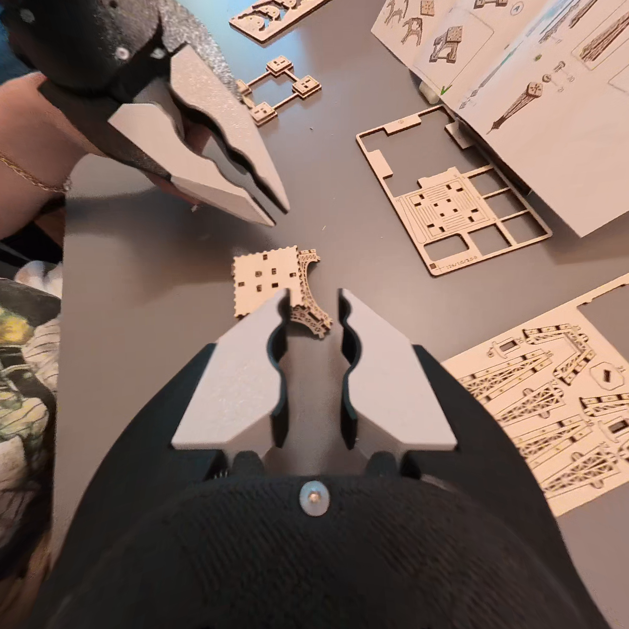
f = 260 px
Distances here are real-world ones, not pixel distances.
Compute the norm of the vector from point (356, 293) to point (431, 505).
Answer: 160mm.
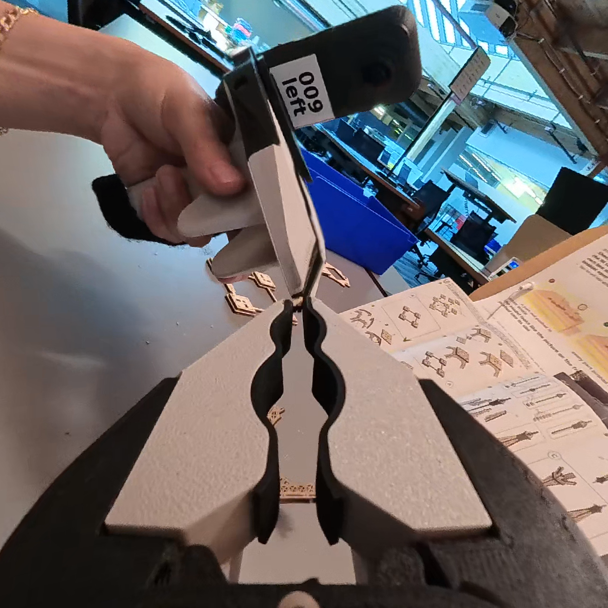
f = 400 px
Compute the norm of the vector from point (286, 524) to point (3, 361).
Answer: 177mm.
